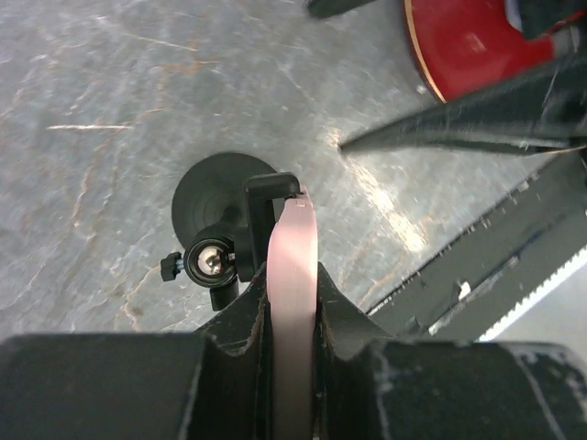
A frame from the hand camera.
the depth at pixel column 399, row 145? ~13.3 centimetres
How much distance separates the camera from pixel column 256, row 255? ~16.2 centimetres
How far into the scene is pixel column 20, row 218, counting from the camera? ~31.9 centimetres
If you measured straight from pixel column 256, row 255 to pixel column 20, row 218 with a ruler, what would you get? ~27.9 centimetres
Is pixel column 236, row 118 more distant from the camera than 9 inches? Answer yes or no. yes
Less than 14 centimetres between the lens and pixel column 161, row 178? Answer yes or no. no
